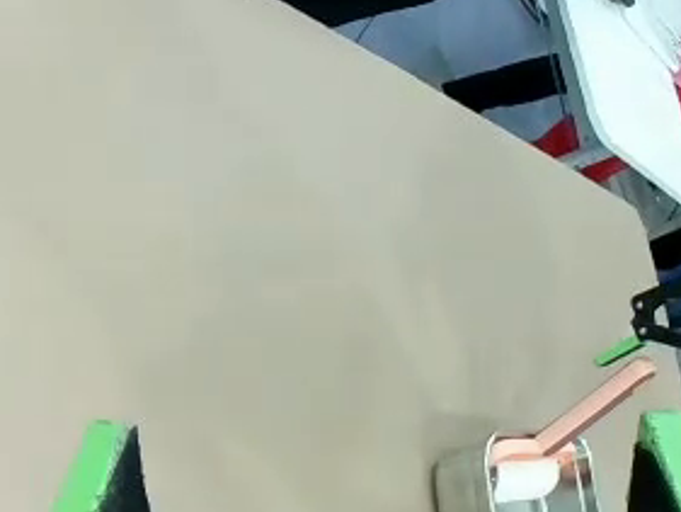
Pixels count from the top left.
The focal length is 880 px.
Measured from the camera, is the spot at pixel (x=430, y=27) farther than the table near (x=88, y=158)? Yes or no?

yes

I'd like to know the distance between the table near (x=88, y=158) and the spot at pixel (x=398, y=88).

approximately 37 cm

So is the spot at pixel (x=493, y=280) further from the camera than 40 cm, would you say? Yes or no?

yes

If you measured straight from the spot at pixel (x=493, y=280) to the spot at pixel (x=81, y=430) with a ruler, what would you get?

approximately 48 cm

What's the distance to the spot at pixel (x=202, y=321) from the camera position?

approximately 52 cm

